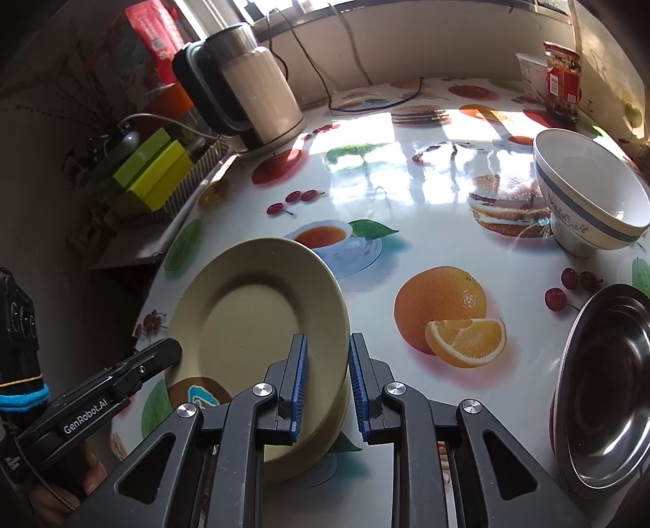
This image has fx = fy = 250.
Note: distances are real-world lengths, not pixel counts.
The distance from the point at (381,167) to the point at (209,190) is 297 mm.
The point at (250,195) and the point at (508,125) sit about 373 mm from each other.
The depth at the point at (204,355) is 155 mm.
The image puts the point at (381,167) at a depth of 248 mm.
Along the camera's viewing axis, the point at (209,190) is 383 mm out.
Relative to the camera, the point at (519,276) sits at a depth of 138 mm.
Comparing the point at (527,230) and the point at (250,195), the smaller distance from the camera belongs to the point at (527,230).
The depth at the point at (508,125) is 222 mm.
